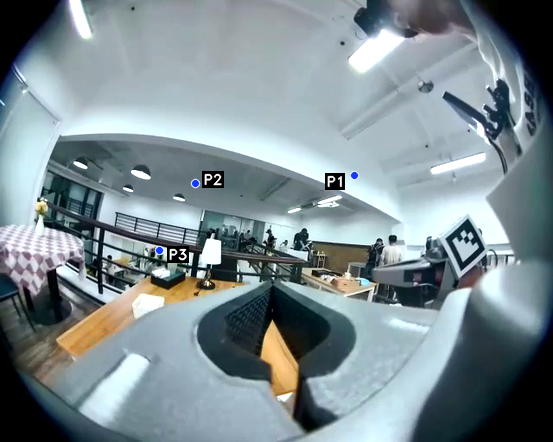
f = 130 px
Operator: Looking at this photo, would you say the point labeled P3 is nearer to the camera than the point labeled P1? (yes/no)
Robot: no
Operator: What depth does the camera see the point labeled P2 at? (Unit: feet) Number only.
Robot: 18.0
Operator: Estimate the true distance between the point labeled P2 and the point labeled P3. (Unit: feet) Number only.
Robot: 12.4
